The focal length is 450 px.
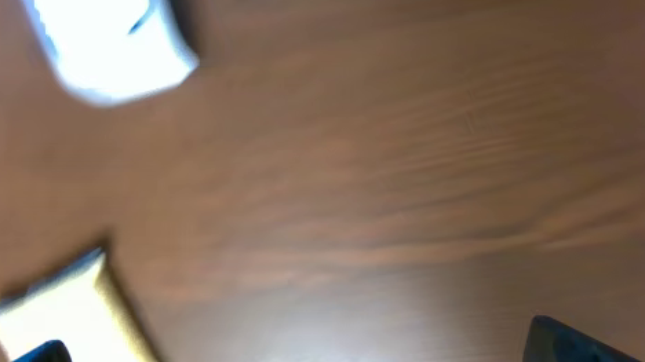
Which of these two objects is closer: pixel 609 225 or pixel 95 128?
pixel 609 225

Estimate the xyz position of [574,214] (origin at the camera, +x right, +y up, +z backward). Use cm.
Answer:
(19.1, -2.6, -35.7)

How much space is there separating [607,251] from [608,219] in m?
0.024

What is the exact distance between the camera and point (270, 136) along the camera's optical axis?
0.375m

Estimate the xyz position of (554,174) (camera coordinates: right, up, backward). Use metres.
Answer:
(0.177, 0.005, -0.358)

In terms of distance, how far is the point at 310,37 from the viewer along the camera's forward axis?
14.63 inches

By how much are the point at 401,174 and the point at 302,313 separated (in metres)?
0.142

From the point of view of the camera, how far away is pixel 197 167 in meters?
0.380

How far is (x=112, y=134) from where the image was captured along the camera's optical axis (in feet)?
1.269

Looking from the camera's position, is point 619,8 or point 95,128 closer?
point 619,8

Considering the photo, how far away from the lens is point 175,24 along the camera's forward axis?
381 mm

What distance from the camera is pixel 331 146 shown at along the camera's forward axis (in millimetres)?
371

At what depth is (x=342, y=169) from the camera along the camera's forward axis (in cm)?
37.0

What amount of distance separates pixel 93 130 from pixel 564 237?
0.403 m

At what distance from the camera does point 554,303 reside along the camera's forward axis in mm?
358

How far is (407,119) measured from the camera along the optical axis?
36.6cm

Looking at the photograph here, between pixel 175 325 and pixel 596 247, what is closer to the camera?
pixel 596 247

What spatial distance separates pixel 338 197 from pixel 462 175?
99 millimetres

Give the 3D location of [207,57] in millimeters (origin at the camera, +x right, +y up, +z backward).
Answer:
(-98, 106, -379)

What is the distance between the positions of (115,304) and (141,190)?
10.5cm

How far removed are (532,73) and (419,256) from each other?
0.165 meters
